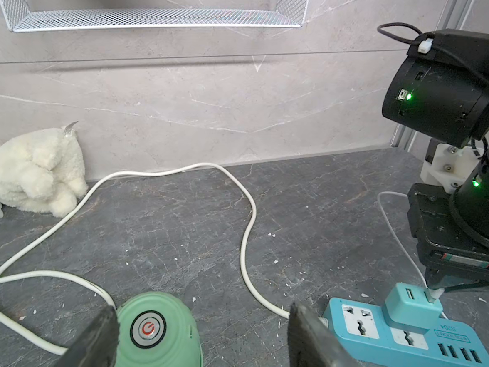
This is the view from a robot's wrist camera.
how far is the teal power block near 444,353 in front of gripper along the direction its pointing
In millimetres, please. Format: JSON
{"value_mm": 122}
What lateral offset separates the teal power block near 444,353 from the gripper's fingertips, in millimetres? Format: JSON Positive means left.
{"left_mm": -263}
How far should the fingers shift up or down, in the wrist frame, to be in line with the teal power block near 444,353, in millimetres? Format: JSON Count up as positive.
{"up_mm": -223}
